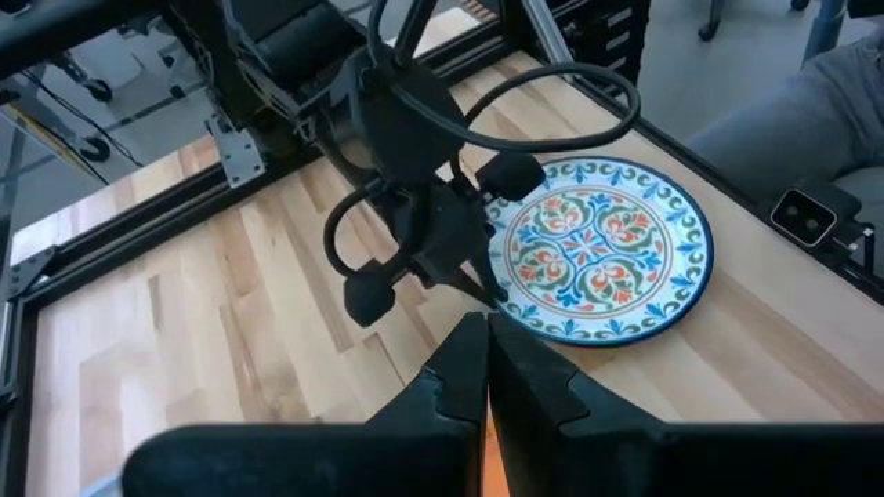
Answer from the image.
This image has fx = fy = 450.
Is it a move to the right to line the TCP up with the ornate teal-white patterned plate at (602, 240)? Format: JSON
Answer:
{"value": true}
What's the depth of the ornate teal-white patterned plate in this frame in inches? Roughly is fine. Format: JSON
Answer:
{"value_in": 16}
